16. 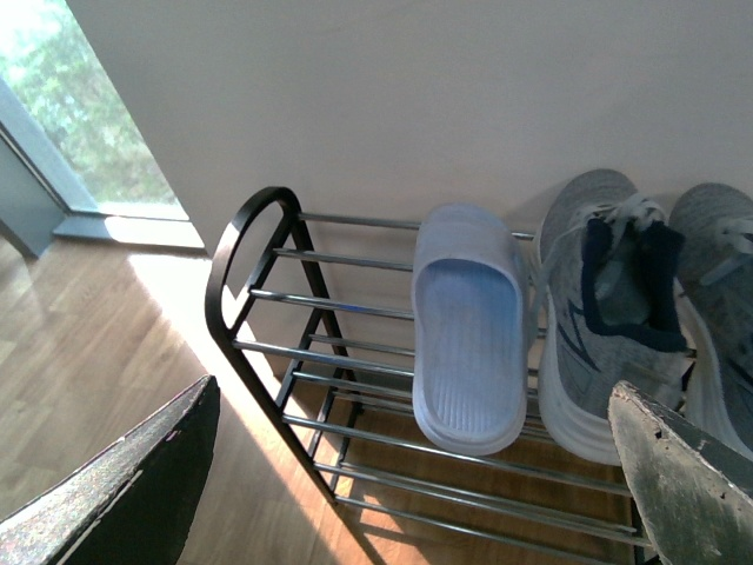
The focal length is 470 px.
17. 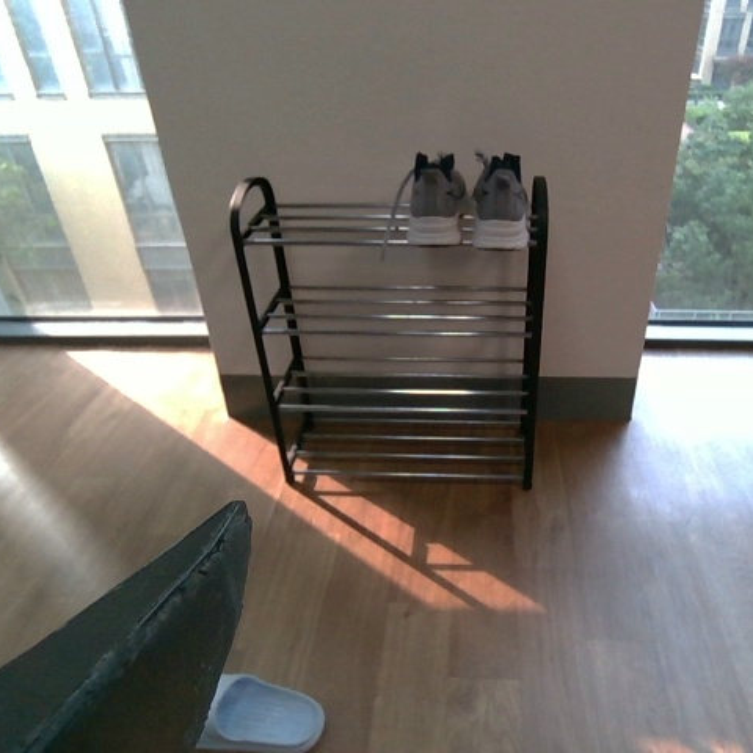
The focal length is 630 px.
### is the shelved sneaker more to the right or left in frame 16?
Right

